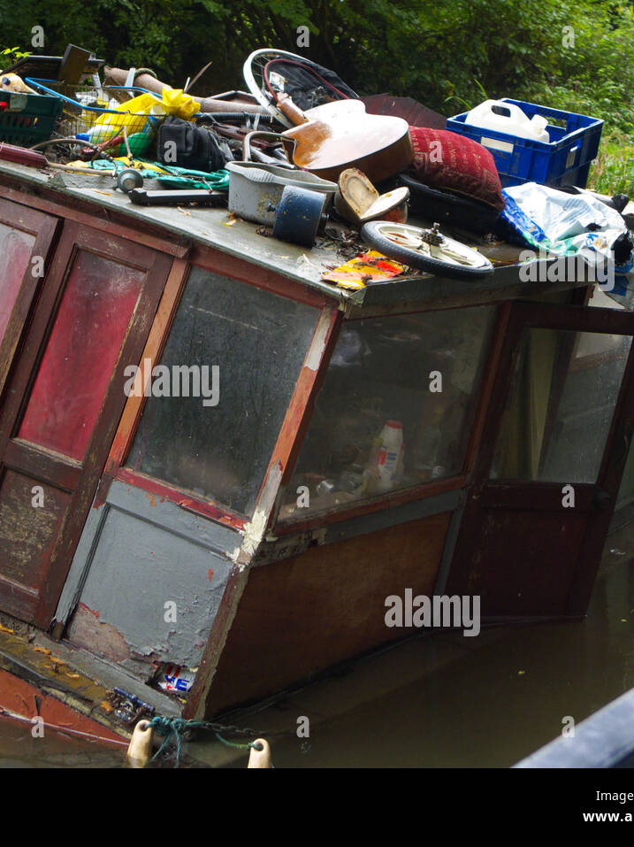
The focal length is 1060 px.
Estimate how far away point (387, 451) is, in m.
5.34
